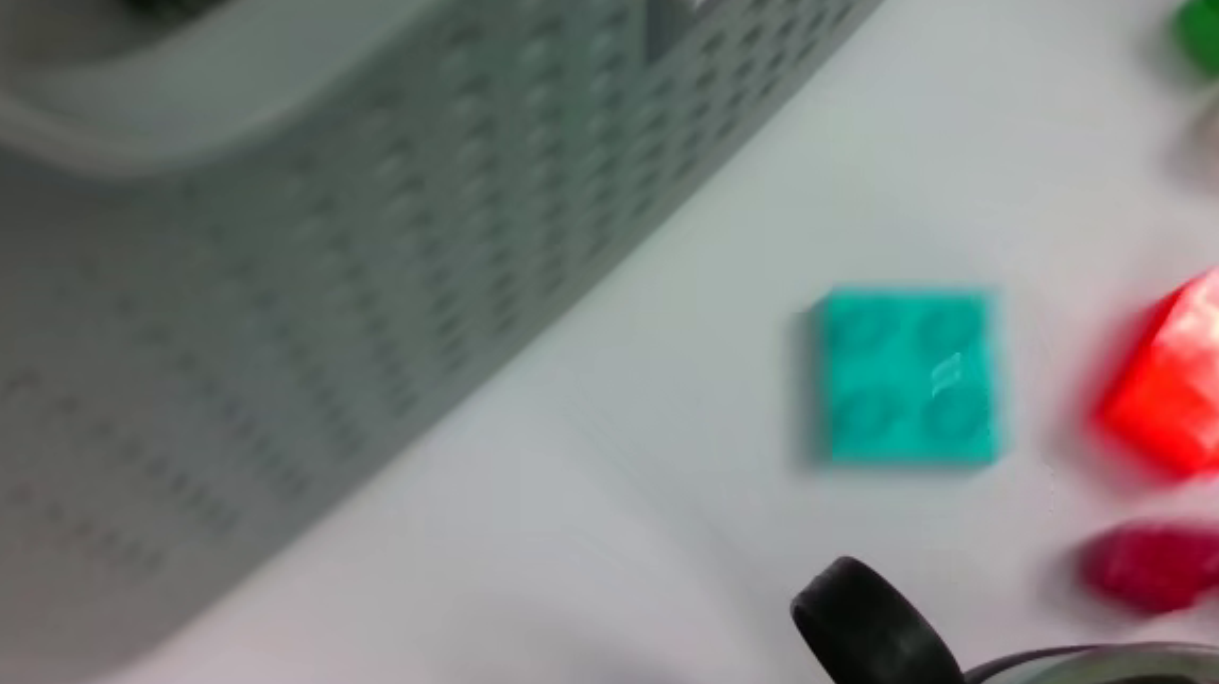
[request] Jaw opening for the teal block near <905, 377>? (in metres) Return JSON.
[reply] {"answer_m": 0.035}
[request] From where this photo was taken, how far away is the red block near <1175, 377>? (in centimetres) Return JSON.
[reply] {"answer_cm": 24.1}
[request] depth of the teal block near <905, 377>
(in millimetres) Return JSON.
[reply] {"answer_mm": 243}
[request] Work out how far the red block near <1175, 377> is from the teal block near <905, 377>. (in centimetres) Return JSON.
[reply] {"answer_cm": 4.9}
